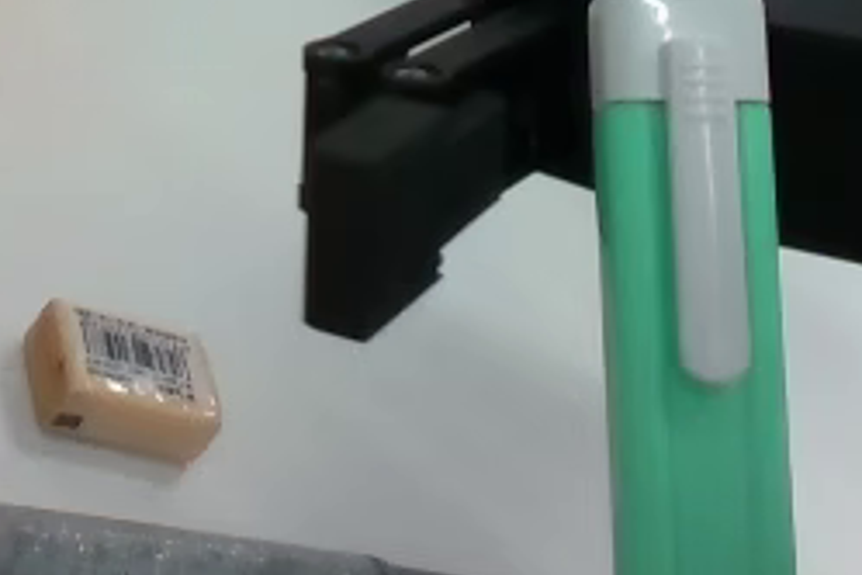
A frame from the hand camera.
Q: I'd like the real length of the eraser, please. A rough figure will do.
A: Roughly 4 cm
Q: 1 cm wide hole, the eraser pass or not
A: No
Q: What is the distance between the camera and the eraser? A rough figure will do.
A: Roughly 37 cm
